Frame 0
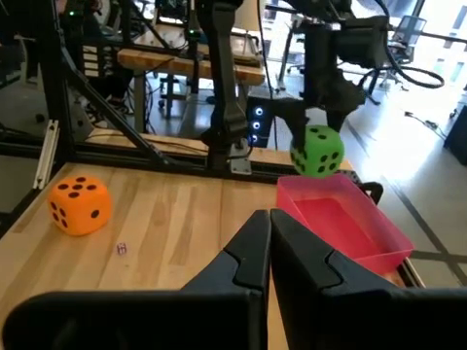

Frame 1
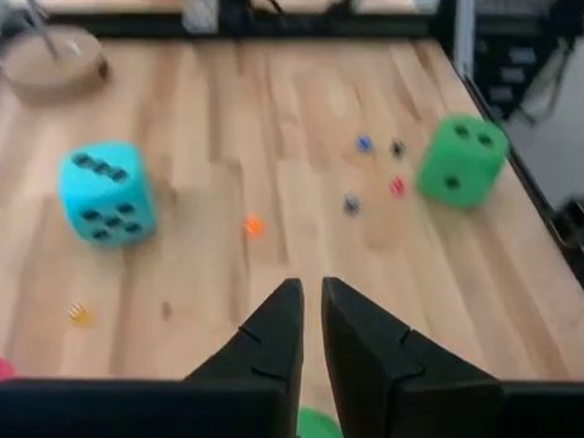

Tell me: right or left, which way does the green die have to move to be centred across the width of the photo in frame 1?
left
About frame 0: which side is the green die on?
right
